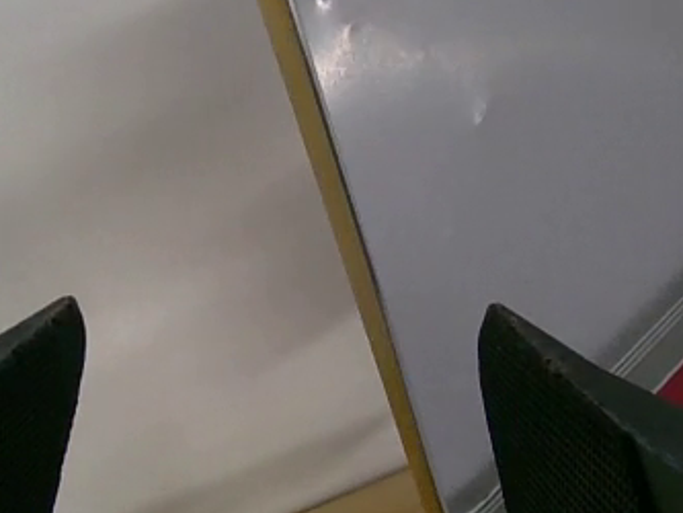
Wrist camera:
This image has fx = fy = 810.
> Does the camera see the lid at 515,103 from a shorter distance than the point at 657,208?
Yep.
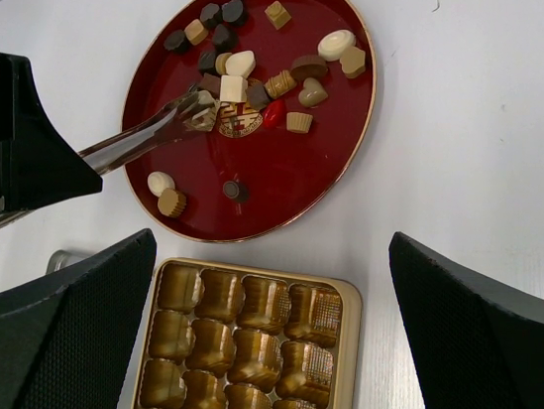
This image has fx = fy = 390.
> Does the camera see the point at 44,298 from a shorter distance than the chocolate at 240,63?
Yep.
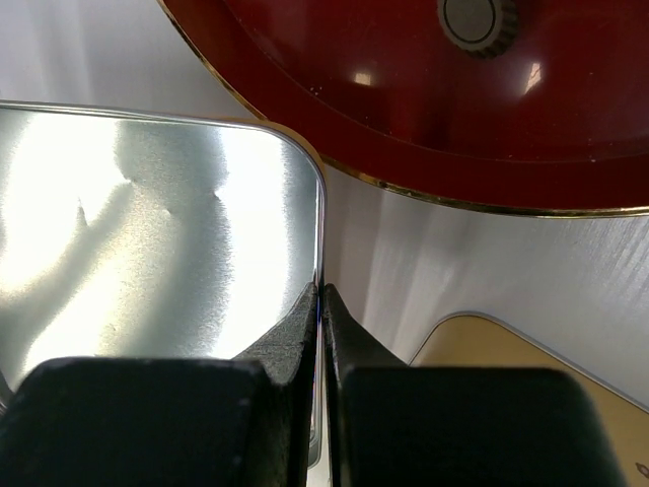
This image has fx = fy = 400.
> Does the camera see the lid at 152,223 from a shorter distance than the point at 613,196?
Nope.
